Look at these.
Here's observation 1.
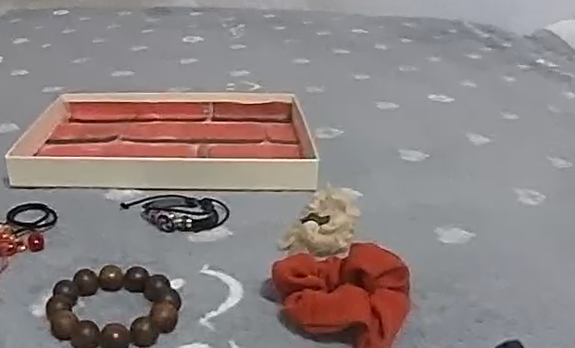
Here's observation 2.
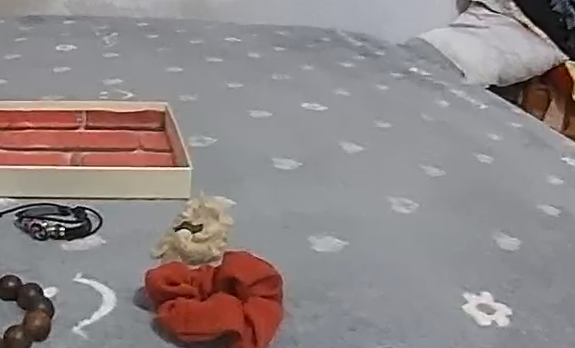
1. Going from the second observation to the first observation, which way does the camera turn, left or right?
left
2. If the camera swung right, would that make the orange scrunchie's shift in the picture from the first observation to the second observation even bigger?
yes
